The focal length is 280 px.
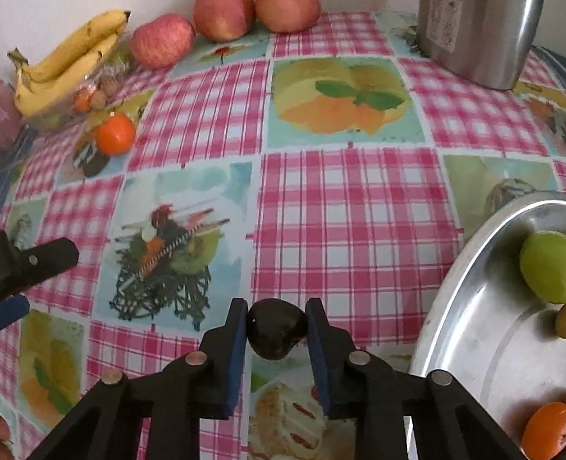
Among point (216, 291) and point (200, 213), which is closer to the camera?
point (216, 291)

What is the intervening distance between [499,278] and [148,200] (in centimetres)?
23.8

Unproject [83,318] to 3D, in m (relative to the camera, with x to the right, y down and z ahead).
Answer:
(-0.147, 0.065, 0.157)

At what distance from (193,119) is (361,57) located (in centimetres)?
16.2

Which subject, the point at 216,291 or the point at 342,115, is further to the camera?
the point at 342,115

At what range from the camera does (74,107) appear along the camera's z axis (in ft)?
0.845

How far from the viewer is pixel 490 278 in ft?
0.391

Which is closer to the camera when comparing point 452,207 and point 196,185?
point 452,207

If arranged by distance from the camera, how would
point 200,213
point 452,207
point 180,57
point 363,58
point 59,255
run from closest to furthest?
point 59,255 < point 452,207 < point 200,213 < point 363,58 < point 180,57

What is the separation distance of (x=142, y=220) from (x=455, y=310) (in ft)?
0.663

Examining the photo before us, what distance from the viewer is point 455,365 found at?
0.109 meters

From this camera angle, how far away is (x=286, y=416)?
11.7 cm

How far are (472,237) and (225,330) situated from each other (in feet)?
0.369

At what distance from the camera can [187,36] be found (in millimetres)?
248

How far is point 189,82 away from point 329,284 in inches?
9.19

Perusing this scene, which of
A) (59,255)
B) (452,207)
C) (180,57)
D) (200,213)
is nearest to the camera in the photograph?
(59,255)

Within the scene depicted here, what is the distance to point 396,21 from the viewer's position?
243mm

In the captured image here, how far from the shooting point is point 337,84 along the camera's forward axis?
0.198 meters

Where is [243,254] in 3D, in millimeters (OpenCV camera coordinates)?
(-23, 14, 156)

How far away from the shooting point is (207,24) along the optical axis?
9.52 inches

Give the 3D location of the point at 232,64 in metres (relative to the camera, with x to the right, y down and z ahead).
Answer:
(-0.049, -0.166, 0.238)

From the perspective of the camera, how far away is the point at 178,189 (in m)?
0.185

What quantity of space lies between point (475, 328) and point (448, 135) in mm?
130
